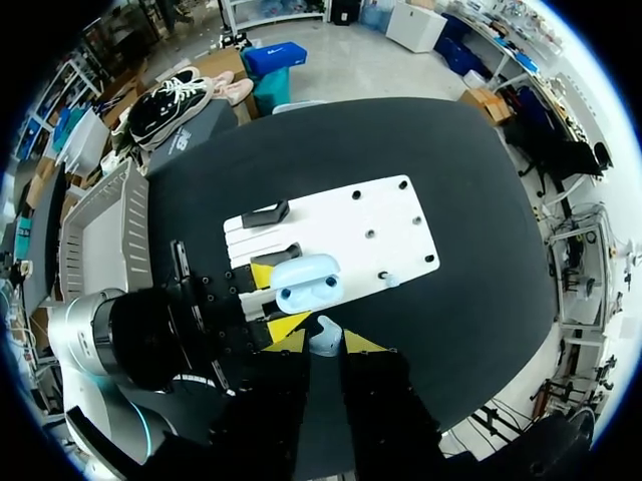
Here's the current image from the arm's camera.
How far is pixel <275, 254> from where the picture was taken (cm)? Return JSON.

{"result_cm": 26.3}

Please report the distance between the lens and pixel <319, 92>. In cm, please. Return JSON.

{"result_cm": 121.9}

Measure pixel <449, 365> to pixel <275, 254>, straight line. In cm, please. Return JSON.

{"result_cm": 34.5}

